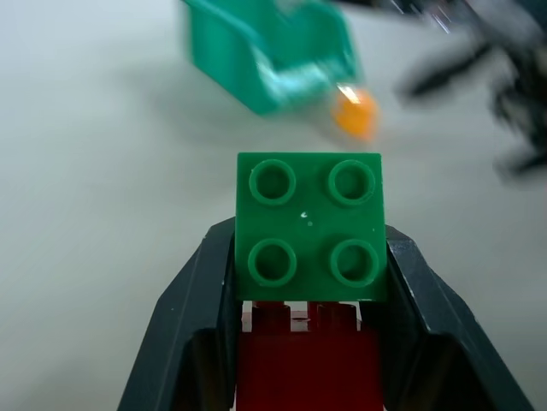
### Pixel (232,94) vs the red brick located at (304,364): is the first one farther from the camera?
Yes.

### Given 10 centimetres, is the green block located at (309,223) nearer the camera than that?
Yes.

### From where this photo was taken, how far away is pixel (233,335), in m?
0.068 metres.

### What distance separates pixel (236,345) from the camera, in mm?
71 millimetres.

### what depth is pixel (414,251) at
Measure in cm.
7.4 centimetres.

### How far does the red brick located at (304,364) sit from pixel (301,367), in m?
0.001 metres.

